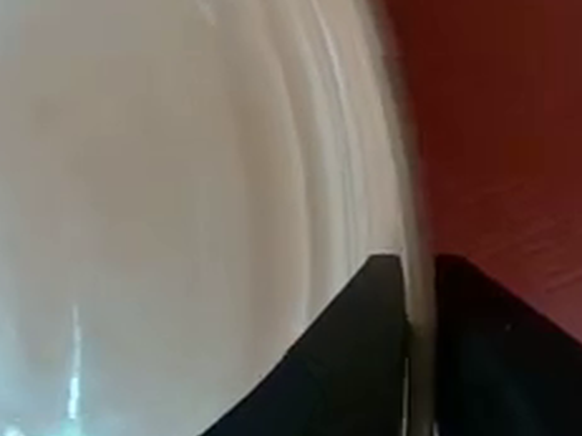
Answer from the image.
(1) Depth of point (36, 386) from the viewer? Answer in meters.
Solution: About 0.162 meters
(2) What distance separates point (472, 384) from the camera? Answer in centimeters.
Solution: About 8.1 centimeters
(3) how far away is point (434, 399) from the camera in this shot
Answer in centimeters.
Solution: About 9.6 centimeters
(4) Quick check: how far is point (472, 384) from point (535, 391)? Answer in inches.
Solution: About 0.5 inches
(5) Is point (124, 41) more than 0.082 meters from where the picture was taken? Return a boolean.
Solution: True
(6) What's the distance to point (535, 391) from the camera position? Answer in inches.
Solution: About 2.7 inches
